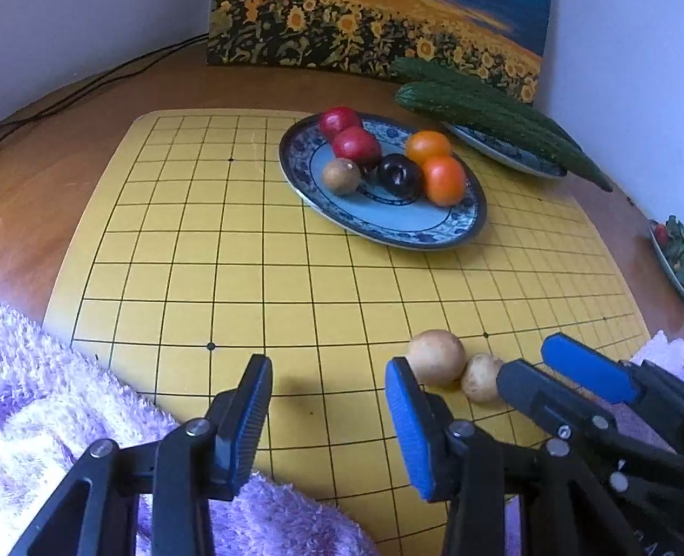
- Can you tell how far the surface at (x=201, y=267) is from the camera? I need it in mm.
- about 154 mm
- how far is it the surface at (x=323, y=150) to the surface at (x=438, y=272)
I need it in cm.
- about 12 cm
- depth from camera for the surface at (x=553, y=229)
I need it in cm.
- about 26 cm
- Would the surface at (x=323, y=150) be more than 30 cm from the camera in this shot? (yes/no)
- no
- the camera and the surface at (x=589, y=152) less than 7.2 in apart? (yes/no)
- no
